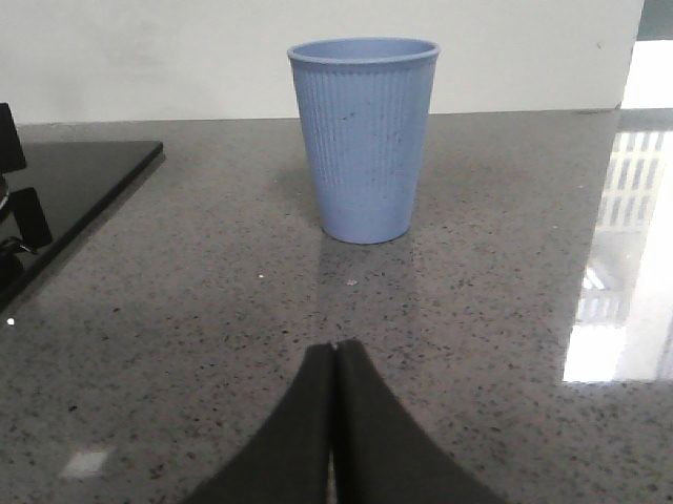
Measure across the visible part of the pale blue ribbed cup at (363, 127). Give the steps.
True span ≈ 12.4 cm
Edges: (363, 38), (363, 243)
Apparent span = 243 − 38 = 205 px
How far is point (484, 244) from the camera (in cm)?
30.3
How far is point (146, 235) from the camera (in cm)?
32.7
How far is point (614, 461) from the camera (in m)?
0.17
